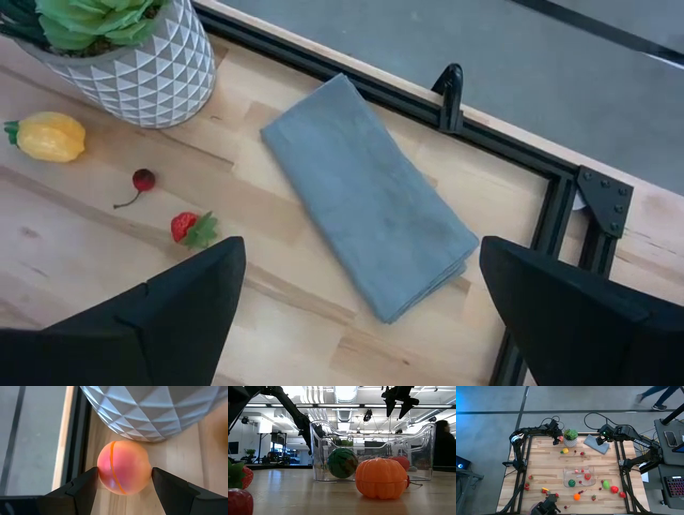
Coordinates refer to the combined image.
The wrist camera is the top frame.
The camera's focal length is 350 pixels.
Along the approach vector, what's the offset from the TCP to the folded grey cloth at pixel 365,210? (Unit: centimeters) 23.8
